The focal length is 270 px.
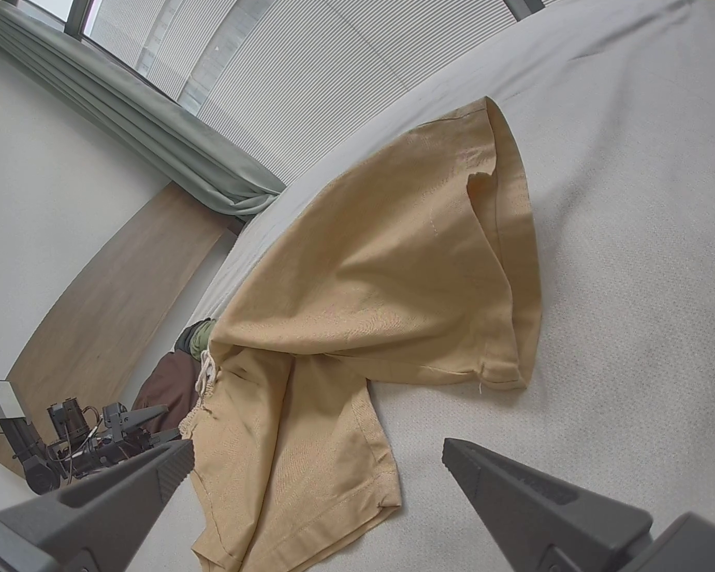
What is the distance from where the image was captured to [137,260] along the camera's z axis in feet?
2.956

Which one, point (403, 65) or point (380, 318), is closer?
point (380, 318)

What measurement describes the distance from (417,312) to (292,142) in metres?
1.284

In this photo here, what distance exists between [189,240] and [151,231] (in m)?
0.184

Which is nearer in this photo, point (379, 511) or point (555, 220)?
point (379, 511)

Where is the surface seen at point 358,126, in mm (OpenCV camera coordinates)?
(20, -697, 1098)

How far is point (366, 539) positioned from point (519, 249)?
0.183 meters

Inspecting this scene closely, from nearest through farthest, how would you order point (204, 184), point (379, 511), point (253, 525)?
1. point (379, 511)
2. point (253, 525)
3. point (204, 184)

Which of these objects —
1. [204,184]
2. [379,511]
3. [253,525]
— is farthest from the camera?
[204,184]

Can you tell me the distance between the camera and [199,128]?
1027 millimetres

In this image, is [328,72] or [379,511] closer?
[379,511]

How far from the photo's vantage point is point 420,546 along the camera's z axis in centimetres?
9.9

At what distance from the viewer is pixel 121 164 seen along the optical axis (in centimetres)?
96.5

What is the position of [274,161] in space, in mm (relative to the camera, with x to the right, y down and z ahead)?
(-407, -641, 1265)

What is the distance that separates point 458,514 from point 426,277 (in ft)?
0.411

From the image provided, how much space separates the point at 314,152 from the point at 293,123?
0.163 meters

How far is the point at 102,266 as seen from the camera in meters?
0.777

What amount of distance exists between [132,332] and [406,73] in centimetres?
146.1

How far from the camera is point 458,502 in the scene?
0.105 m

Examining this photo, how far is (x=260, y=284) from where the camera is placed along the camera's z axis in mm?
218

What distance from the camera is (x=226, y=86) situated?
997 mm

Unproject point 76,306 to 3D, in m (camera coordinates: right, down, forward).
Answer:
(-1.013, 0.056, 0.653)

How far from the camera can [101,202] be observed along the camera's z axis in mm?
847
